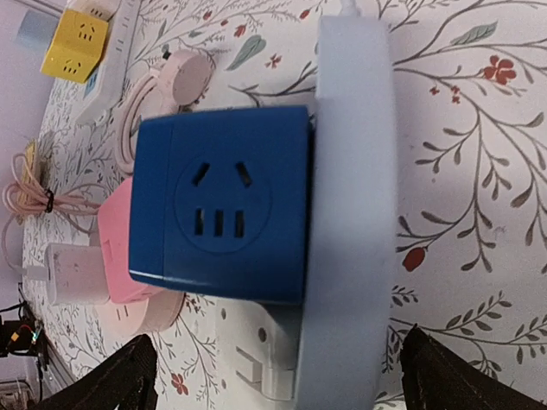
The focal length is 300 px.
- Camera distance of the spot at x=393, y=244? Give it in centimeters.
- approximately 7.6 cm
- By how much does the camera's distance to the spot at x=89, y=71 exceed its distance to the spot at x=531, y=217? Give it in centimeters.
- approximately 17.7 cm
- Please tell me whether the spot at x=403, y=280 or the spot at x=217, y=363 is farther from the camera.
- the spot at x=217, y=363
- what's the real distance the spot at x=89, y=71 to the spot at x=403, y=280
Give it in centimeters.
- approximately 35.1 cm
